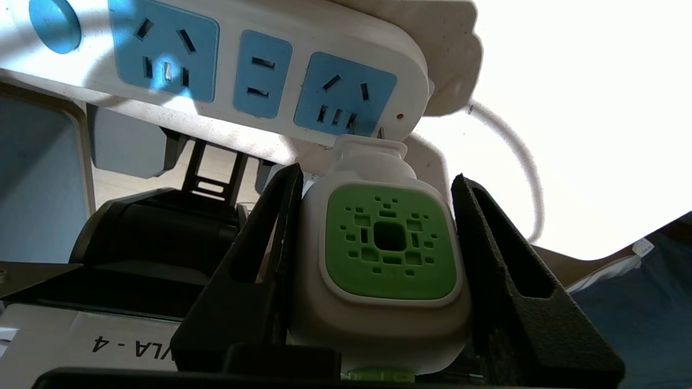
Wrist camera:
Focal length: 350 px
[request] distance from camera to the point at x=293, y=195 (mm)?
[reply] 99
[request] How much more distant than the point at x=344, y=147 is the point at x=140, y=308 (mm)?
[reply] 180
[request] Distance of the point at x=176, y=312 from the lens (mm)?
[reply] 308
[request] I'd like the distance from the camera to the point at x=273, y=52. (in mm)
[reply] 136
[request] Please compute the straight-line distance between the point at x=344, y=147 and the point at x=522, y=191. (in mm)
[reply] 160
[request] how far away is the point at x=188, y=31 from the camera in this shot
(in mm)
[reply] 130
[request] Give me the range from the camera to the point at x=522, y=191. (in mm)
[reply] 229
